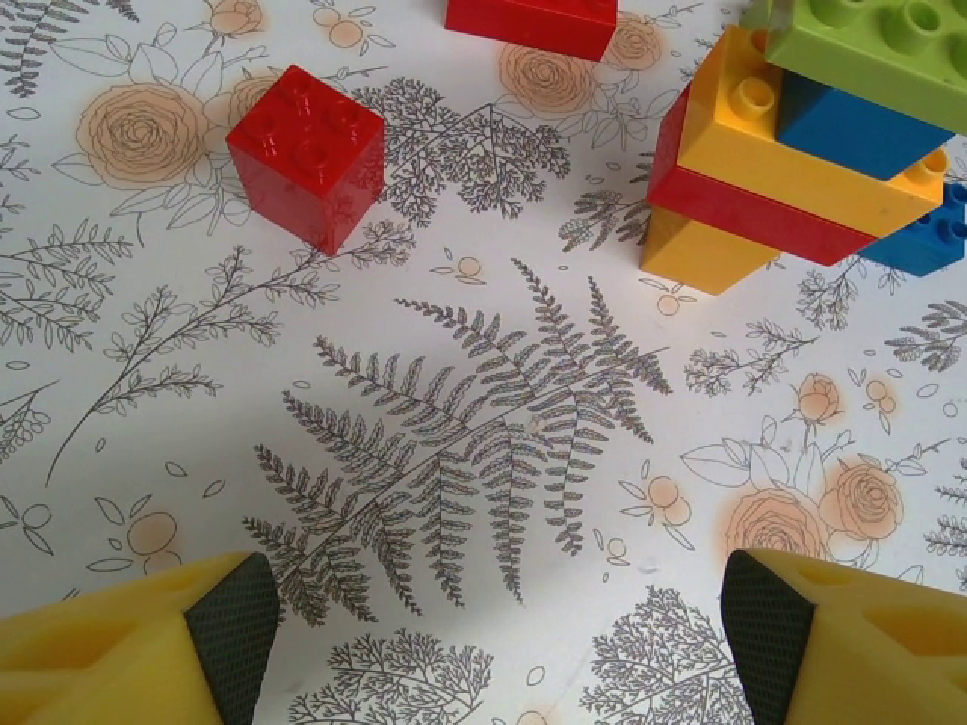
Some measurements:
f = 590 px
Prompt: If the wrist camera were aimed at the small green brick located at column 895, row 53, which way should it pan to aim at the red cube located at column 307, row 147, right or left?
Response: left

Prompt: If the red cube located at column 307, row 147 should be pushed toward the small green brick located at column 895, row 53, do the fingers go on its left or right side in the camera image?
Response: left

